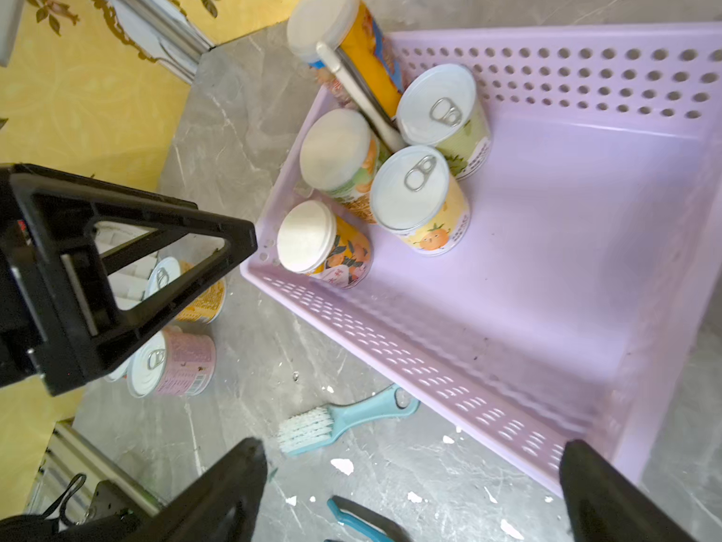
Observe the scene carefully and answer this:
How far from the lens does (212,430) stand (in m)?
0.42

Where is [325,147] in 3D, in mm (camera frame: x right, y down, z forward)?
(-31, -107, 305)

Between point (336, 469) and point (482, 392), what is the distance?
16.4 centimetres

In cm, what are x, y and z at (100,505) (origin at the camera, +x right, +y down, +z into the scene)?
(-35.4, 30.1, 49.0)

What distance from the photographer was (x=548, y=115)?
27.0 centimetres

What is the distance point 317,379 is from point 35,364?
0.25m

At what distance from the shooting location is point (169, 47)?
0.73 meters

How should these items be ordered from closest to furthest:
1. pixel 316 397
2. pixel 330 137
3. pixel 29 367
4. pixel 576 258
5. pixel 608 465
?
pixel 608 465 → pixel 29 367 → pixel 576 258 → pixel 330 137 → pixel 316 397

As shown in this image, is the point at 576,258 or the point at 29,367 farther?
the point at 576,258

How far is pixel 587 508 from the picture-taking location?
74 mm

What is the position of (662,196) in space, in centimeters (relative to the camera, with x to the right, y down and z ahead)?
(22.9, -5.3, 21.1)

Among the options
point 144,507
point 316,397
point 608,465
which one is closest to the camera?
point 608,465

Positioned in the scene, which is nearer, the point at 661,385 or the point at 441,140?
the point at 661,385

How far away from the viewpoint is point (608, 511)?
0.211 feet

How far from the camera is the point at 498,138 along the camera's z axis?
30.0cm

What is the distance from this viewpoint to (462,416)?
0.18m

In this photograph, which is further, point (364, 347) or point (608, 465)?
point (364, 347)

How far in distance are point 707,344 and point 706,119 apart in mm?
146

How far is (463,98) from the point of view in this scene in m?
0.26

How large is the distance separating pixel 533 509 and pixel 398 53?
1.254 feet

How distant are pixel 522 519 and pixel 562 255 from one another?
19.1cm

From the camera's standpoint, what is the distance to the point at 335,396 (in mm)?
335

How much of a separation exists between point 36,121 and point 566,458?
83.0 centimetres
